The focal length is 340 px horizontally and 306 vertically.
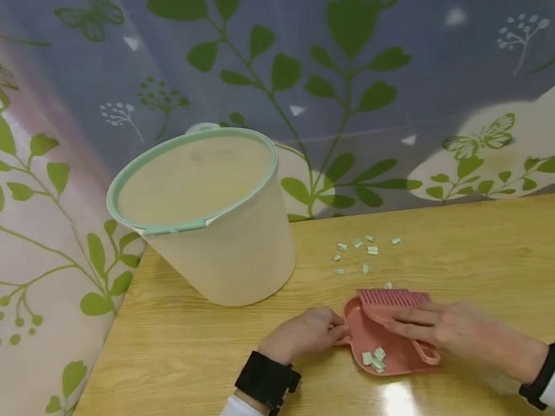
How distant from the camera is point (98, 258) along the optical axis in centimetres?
66.3

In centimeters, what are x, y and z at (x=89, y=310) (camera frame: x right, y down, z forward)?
(-32.6, 20.0, 60.5)

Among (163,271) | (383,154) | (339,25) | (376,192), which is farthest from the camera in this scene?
(163,271)

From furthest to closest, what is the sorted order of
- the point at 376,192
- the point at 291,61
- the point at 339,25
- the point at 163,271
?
the point at 163,271 > the point at 376,192 > the point at 291,61 > the point at 339,25

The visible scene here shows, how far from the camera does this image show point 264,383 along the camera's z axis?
41.4cm

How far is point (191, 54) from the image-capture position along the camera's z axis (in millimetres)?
502

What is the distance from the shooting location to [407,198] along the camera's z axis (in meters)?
0.688

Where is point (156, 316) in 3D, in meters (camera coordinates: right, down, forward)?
(-0.232, 0.233, 0.662)

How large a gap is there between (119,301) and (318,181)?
1.580 feet

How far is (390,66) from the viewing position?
470mm

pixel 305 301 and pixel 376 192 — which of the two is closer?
pixel 305 301

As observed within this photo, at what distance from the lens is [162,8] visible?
0.459m

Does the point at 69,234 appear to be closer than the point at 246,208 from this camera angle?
No

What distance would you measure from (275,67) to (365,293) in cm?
41.8

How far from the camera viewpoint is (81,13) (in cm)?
46.8

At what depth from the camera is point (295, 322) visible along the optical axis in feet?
1.536

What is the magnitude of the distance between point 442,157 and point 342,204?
222mm

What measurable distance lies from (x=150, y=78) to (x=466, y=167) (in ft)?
1.898

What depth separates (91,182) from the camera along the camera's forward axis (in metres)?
0.664

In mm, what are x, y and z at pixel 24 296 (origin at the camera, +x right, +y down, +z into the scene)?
(-356, 140, 496)

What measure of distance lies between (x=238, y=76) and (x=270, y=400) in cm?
49.9

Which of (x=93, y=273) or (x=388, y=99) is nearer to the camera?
(x=388, y=99)

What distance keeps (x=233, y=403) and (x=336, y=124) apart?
47.1 centimetres
